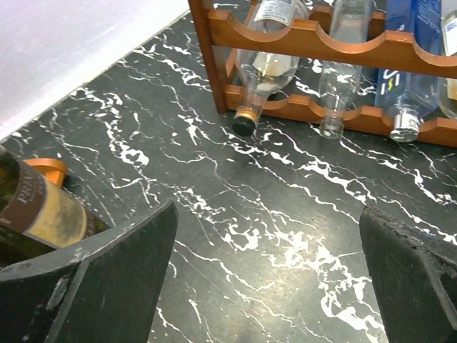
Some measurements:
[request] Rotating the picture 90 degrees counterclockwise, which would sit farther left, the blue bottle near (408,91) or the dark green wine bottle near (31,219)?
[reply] the blue bottle
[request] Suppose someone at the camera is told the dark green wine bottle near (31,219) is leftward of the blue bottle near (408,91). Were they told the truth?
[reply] yes
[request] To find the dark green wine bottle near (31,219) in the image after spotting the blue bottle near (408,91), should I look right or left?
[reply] left
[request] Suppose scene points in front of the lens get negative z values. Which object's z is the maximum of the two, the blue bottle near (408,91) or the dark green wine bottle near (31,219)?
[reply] the dark green wine bottle
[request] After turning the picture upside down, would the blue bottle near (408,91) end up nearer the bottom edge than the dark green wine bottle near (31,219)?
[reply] yes
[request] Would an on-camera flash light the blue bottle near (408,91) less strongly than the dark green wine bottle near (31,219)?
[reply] yes
